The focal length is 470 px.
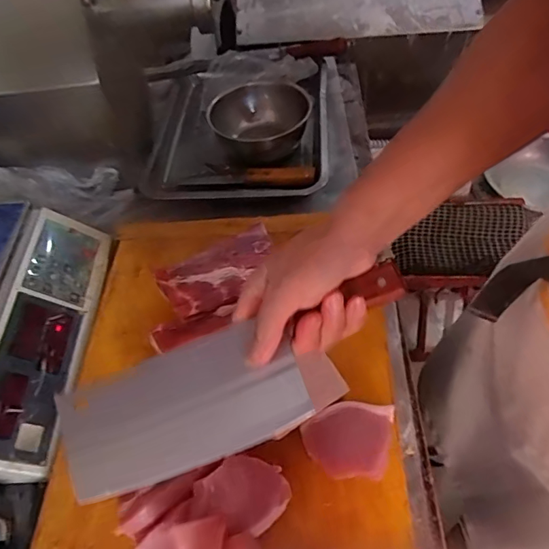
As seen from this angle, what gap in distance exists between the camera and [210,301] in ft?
1.800

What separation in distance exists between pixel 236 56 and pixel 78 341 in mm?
574

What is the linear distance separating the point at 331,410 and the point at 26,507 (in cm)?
33.4

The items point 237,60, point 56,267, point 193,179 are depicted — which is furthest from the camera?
point 237,60

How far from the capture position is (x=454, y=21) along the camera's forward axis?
3.441 ft

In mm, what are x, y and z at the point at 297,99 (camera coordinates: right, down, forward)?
(41, -308, 830)

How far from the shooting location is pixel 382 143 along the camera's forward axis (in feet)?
4.046

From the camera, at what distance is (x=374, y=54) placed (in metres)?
1.045

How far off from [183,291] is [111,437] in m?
0.206

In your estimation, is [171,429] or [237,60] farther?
[237,60]

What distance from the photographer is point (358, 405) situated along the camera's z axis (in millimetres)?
471

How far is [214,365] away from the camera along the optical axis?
1.273 feet

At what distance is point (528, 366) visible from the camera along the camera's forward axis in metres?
0.472

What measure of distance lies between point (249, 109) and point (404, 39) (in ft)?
1.477

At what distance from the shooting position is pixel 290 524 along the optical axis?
43.6cm

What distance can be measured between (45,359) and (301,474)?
1.047 ft

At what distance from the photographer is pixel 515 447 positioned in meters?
0.536

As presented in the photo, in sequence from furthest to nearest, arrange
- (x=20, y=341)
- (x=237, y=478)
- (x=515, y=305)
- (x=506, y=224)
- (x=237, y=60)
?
1. (x=506, y=224)
2. (x=237, y=60)
3. (x=20, y=341)
4. (x=515, y=305)
5. (x=237, y=478)

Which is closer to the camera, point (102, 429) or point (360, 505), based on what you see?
point (102, 429)

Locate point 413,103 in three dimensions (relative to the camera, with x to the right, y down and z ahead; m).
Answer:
(0.345, -0.424, 1.170)

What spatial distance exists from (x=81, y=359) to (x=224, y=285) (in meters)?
0.192

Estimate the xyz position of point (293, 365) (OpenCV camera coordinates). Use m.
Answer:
(0.016, 0.073, 0.379)
